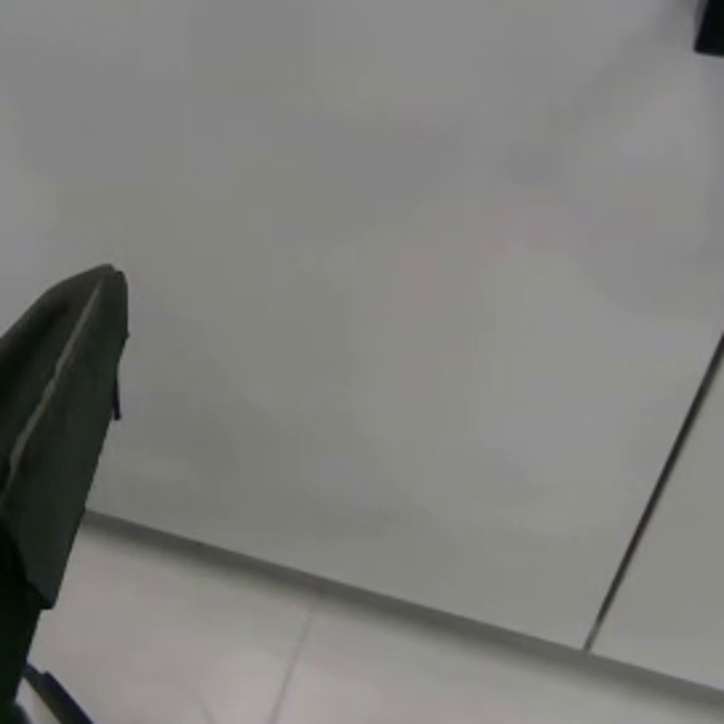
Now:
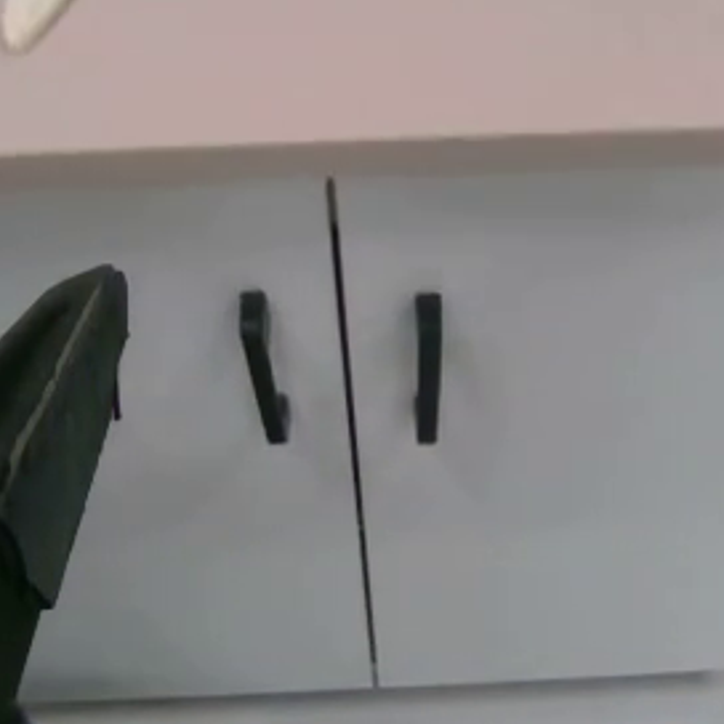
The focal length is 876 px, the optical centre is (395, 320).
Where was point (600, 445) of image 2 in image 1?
out of view
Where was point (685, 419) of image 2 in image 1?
out of view
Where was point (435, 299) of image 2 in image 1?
out of view
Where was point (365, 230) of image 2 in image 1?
out of view
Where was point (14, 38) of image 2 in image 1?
out of view
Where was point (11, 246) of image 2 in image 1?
out of view
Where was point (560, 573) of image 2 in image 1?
out of view
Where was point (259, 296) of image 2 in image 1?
out of view
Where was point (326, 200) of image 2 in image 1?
out of view
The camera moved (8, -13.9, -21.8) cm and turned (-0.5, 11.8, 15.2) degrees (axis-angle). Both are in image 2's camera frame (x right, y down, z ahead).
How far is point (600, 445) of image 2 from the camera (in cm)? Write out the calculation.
Same point in image 1: out of view, so can't triangulate
Depth ≈ 51.3 cm
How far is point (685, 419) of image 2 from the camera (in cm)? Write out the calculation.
Same point in image 1: out of view, so can't triangulate
Depth ≈ 49.3 cm
